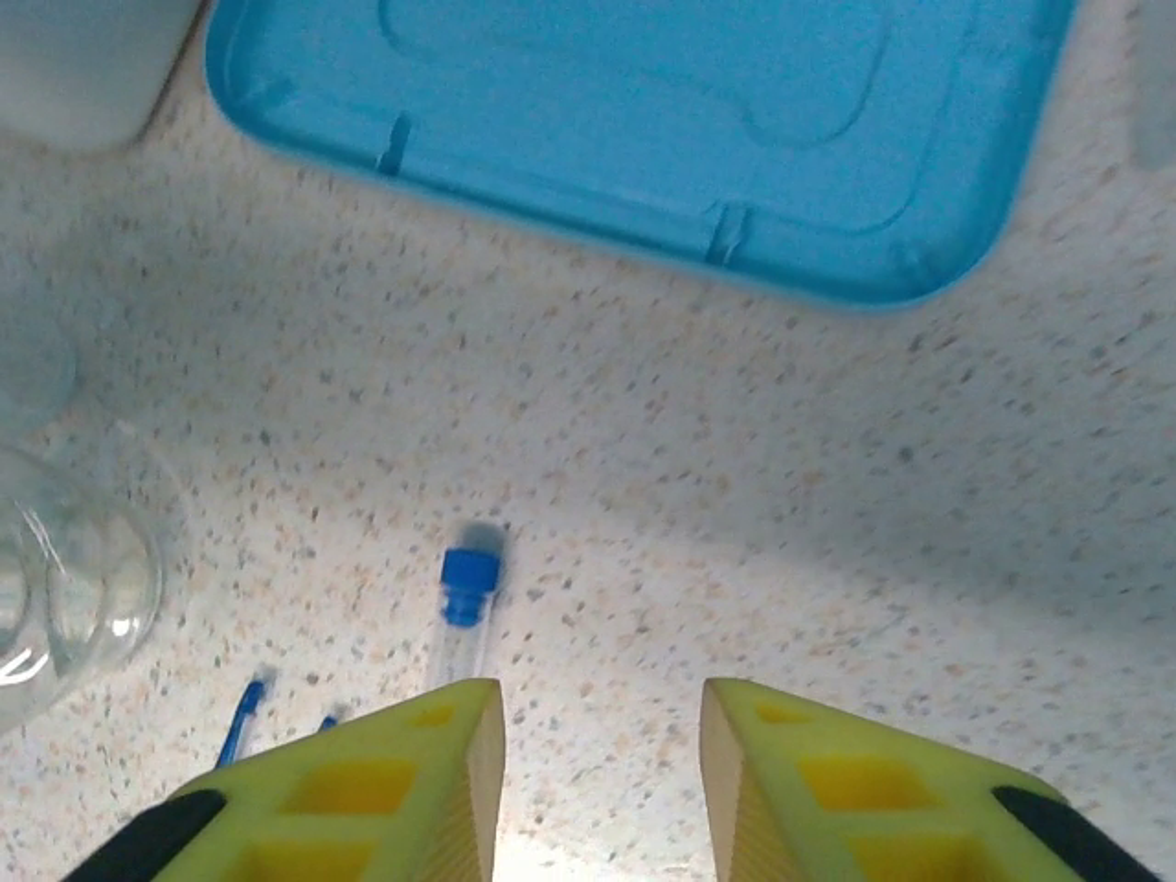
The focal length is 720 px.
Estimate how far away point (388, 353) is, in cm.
22.0
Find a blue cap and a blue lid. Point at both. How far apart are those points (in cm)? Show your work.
Blue cap: pixel (471, 570), depth ~ 19.8 cm
Blue lid: pixel (831, 151), depth ~ 20.6 cm
Offset across the image ~ 15.7 cm
Depth offset = 20.6 - 19.8 = 0.8 cm
Total distance = sqrt(offset across the image**2 + depth offset**2) = sqrt(15.7**2 + 0.8**2) = 15.7 cm
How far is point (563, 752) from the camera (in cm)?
19.8
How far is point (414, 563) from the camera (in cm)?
21.1
